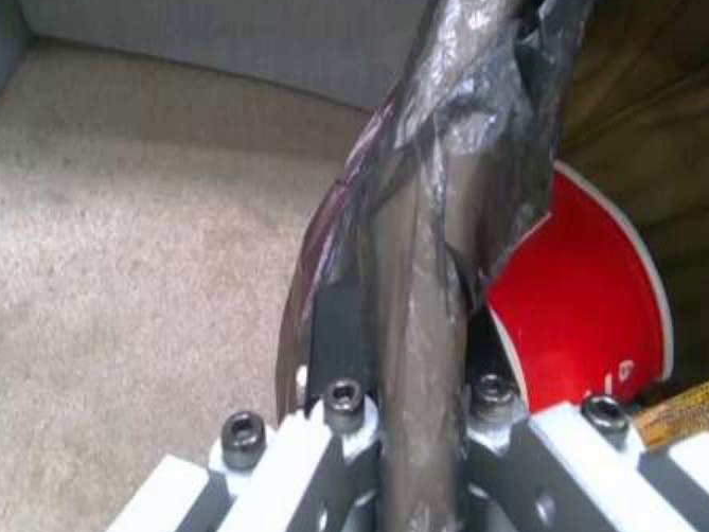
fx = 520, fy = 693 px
Depth comparison of point column 88, row 188 and point column 24, row 333: the farther is point column 88, row 188.
The distance separating point column 325, row 99 and point column 88, row 188 is roughly 11.4 in.
A string stretched from point column 21, row 117 to point column 83, row 84 would measure 3.0 in.
Point column 325, row 99 lies at roughly 25.7 in from the camera.
Between point column 21, row 117 and point column 106, row 386, the one closer to the camera is point column 106, row 386.
Along the camera's viewing axis, point column 30, row 498 is 15.4 in out.
